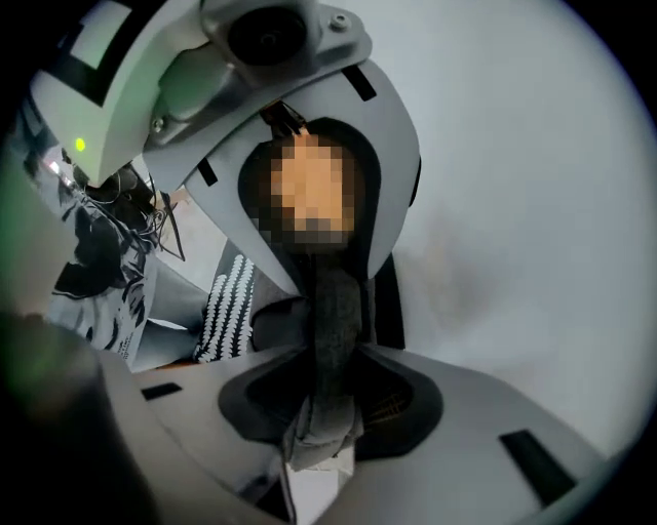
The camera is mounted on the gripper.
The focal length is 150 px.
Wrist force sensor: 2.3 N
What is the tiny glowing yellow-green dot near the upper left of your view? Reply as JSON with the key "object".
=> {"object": "indicator light"}
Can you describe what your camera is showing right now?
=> A round, wide-angle view shows pale grey curved parts with black tape-like marks around a pixelated oval area, with patterned fabric and cables to the left and a plain surface to the right.
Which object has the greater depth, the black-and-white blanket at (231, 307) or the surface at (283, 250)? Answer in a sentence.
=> Between the black-and-white blanket at (231, 307) and the surface at (283, 250), the more distant from the lens is the black-and-white blanket at (231, 307).
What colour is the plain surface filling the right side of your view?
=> The plain surface on the right is light grey.
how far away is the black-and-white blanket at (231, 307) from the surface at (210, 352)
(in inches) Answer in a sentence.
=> The real-world distance between the surface at (210, 352) and the black-and-white blanket at (231, 307) is approximately 7.4 in.
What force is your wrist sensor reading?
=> 2.3 N
